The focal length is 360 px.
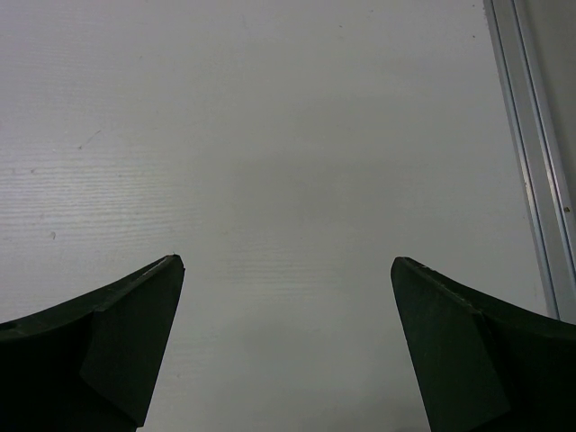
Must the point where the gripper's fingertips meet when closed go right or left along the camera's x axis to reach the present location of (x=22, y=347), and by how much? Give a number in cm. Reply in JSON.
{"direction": "left", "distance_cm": 4.6}

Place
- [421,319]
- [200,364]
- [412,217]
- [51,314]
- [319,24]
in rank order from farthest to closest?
[319,24], [412,217], [200,364], [421,319], [51,314]

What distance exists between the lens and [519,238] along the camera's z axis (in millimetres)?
314

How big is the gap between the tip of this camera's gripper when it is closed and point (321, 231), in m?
0.136

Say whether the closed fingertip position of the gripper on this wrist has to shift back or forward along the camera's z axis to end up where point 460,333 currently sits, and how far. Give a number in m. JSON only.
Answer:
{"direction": "back", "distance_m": 0.059}

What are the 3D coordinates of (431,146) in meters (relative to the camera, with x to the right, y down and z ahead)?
(0.132, -0.062, 0.319)

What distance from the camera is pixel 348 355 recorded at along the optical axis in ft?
0.865

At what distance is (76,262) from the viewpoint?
0.800ft

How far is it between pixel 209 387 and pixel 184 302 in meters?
0.060

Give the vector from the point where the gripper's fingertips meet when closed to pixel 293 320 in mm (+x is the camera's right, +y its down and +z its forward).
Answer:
(7, 58, 113)

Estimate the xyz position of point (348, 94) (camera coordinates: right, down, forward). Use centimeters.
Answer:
(5.7, -10.6, 31.5)

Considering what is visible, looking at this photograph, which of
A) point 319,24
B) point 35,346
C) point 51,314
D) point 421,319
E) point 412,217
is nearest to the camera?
point 35,346

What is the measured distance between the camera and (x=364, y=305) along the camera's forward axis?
0.275 m

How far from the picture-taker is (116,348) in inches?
3.71

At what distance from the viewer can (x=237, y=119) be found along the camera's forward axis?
0.951 ft

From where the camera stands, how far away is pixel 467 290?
0.333ft

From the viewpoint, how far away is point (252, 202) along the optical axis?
0.907 ft

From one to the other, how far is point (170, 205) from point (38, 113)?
120 millimetres

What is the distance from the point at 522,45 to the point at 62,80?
45.4 centimetres

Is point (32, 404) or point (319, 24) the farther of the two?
point (319, 24)

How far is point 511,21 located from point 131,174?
16.85 inches

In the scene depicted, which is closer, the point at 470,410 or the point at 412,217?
the point at 470,410

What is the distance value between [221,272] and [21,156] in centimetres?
16.7

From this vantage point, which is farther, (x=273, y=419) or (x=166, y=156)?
(x=166, y=156)

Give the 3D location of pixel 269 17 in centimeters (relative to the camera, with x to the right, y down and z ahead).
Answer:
(-1.4, -17.8, 31.8)

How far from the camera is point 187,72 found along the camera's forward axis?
29.1 centimetres

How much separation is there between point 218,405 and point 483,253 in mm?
246
